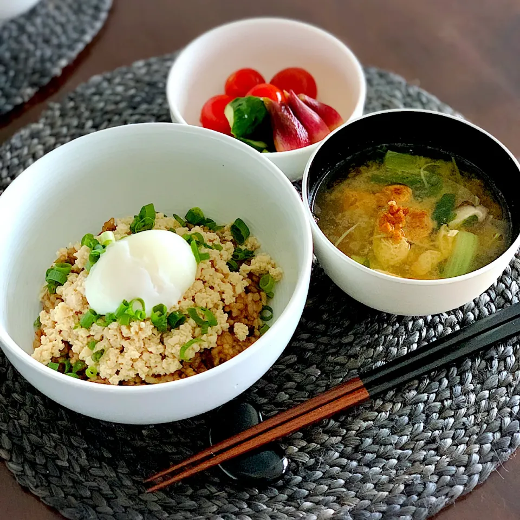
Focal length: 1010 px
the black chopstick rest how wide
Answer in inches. approximately 1 inch
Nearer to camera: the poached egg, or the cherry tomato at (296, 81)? the poached egg
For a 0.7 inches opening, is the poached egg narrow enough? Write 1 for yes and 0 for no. 0
